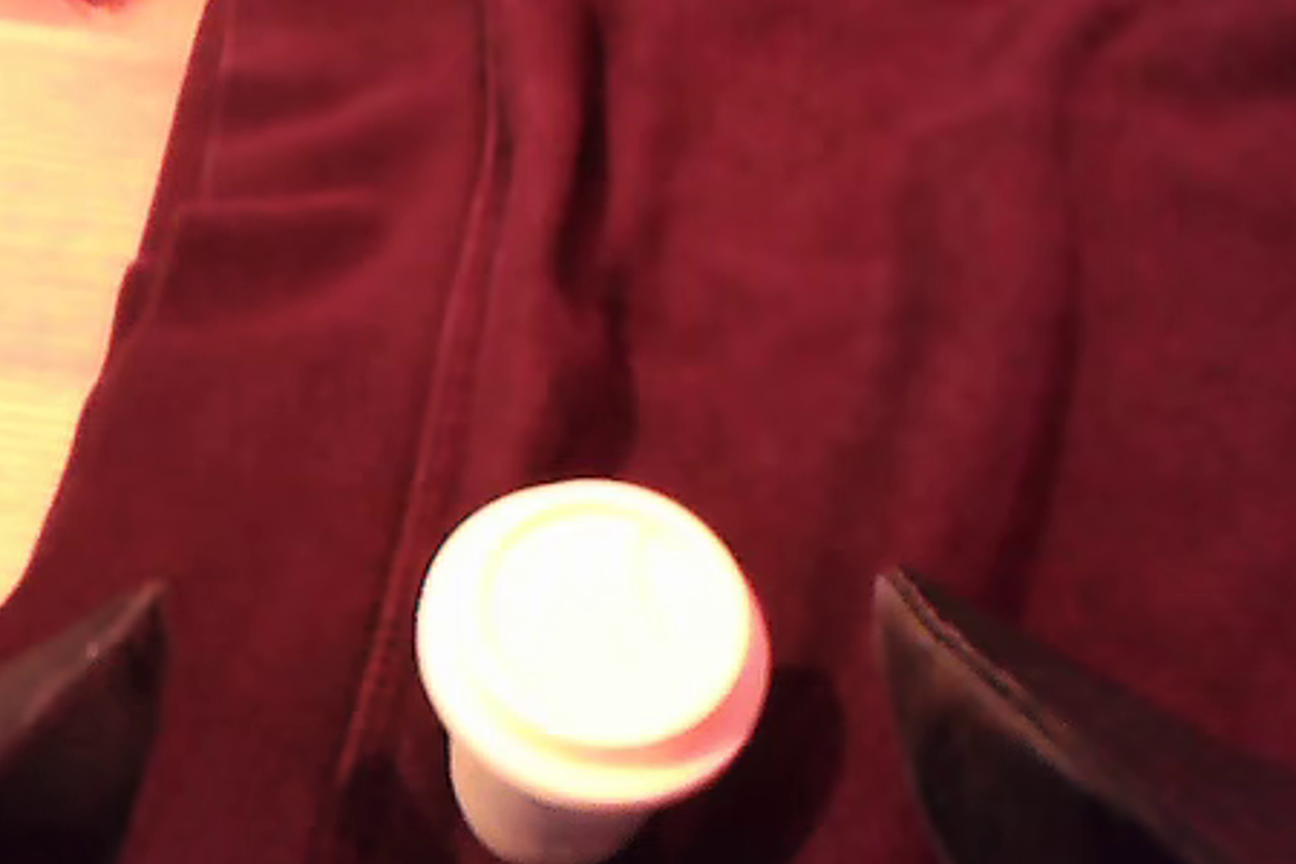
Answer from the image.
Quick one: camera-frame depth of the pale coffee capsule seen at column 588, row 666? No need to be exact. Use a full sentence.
In camera coordinates, the pale coffee capsule seen at column 588, row 666 has a depth of 0.13 m.

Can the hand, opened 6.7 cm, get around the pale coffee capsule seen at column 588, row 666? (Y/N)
Y

